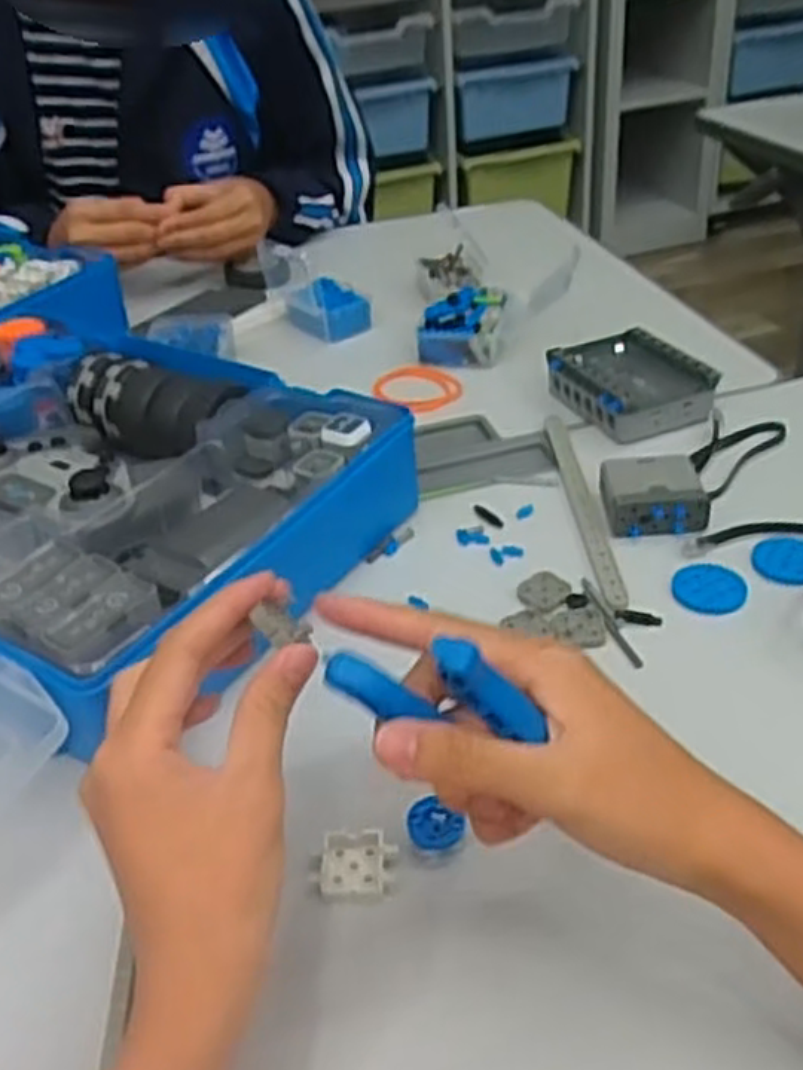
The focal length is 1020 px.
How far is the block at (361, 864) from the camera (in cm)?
42.2
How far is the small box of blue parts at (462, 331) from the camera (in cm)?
80.7
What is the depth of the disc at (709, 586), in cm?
55.5
